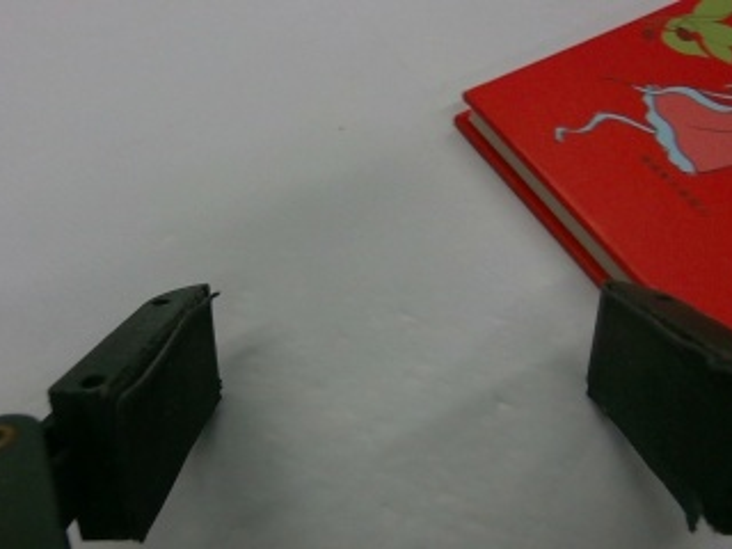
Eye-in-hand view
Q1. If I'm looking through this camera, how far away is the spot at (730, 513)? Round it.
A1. 0.06 m, roughly.

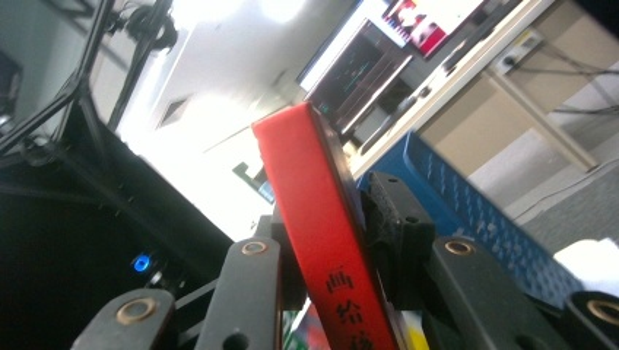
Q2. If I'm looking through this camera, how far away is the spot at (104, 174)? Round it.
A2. 1.62 m, roughly.

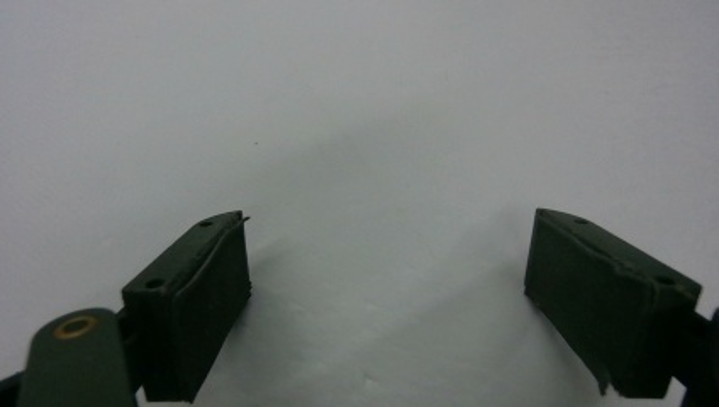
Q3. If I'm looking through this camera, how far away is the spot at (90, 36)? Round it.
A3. 0.15 m, roughly.

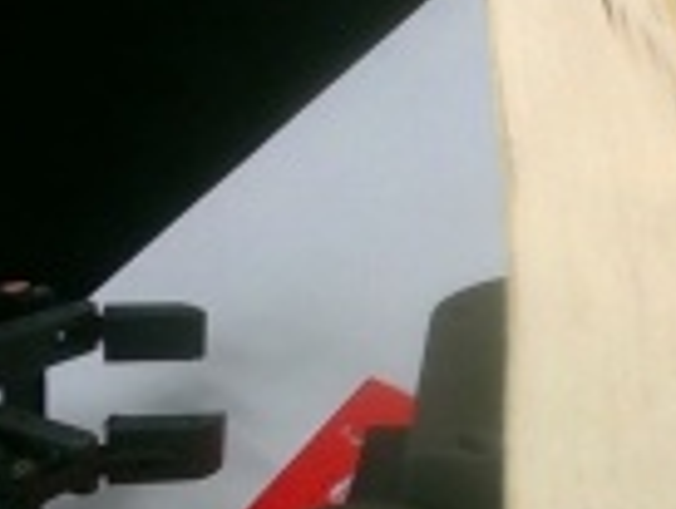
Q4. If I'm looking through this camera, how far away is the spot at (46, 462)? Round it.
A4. 0.36 m, roughly.

